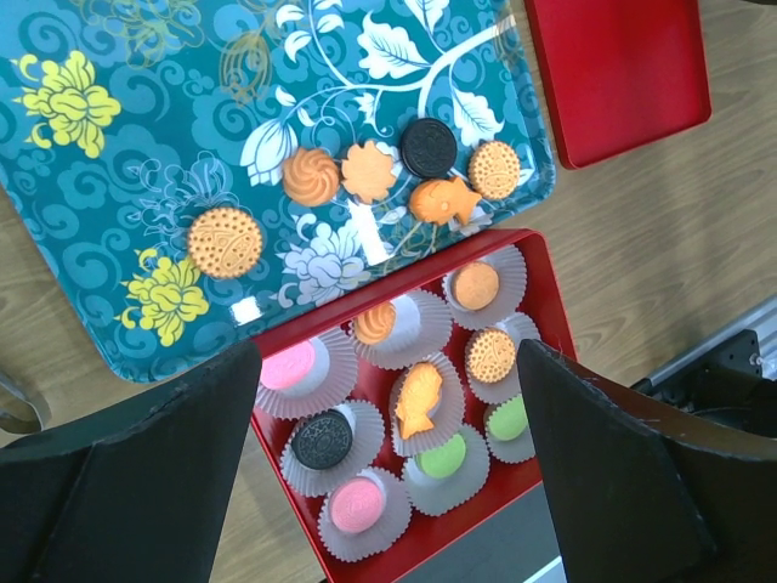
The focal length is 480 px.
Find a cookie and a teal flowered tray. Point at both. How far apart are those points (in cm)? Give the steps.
Cookie: at (417, 401), depth ≈ 38.4 cm
Teal flowered tray: at (109, 194), depth ≈ 30.0 cm
Difference in the image plane ≈ 25.0 cm
Depth difference = 38.4 − 30.0 = 8.4 cm
Total distance = √(difference in the image plane² + depth difference²) = √(25.0² + 8.4²) = 26.4 cm
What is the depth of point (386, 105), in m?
0.361
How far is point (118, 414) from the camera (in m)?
0.089
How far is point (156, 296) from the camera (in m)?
0.317
